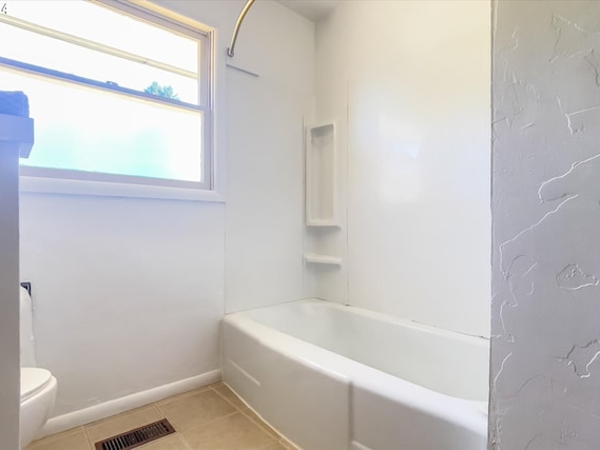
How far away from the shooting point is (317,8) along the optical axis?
7.72 feet

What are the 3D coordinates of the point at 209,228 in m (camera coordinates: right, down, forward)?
(-0.58, 0.02, 2.00)

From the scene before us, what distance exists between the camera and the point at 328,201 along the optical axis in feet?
7.94

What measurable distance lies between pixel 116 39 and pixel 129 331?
1625 mm

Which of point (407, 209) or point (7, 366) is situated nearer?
point (7, 366)

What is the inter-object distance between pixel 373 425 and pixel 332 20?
257 centimetres

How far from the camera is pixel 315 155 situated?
2.48 metres

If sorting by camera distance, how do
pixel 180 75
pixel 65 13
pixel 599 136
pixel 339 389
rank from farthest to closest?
1. pixel 180 75
2. pixel 65 13
3. pixel 339 389
4. pixel 599 136

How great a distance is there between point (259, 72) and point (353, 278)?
1604mm

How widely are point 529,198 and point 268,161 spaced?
193 cm

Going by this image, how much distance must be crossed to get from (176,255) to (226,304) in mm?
466

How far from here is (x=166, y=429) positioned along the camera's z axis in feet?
5.03

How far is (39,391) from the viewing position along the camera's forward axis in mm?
1113

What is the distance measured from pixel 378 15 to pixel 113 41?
1617 mm

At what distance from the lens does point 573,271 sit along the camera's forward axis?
0.45 m

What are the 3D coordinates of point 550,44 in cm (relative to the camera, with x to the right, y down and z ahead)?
(37, -27, 47)

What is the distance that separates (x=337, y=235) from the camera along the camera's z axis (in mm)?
2331

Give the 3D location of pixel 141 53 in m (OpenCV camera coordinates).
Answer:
(-0.93, -1.01, 1.85)

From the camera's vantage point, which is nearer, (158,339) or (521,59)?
(521,59)

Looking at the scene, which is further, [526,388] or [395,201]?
[395,201]

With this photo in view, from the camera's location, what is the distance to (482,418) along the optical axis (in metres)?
0.94

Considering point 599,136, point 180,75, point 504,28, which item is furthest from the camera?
point 180,75

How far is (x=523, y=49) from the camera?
50 cm
